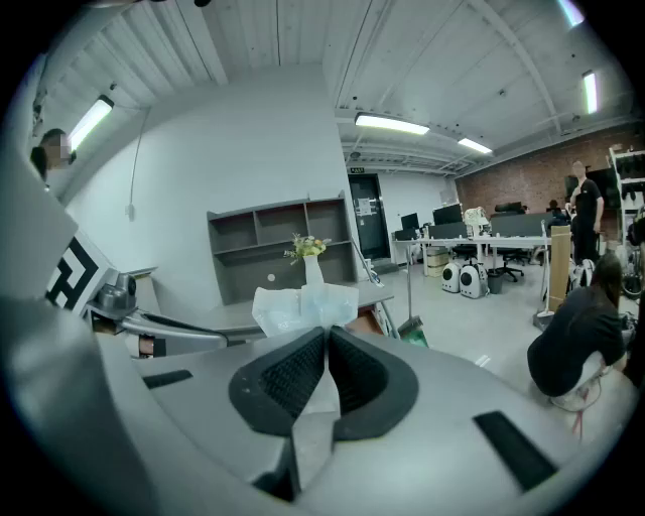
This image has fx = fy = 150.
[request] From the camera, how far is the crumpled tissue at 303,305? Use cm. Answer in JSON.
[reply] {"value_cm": 11.2}
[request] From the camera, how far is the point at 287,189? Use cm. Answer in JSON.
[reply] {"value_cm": 99.6}
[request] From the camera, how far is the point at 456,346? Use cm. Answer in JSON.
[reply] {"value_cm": 92.7}
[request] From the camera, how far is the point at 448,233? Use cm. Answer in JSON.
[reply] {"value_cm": 210.7}
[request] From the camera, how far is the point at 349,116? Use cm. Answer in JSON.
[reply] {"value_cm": 177.1}
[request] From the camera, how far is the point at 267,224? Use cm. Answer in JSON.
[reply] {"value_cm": 98.2}
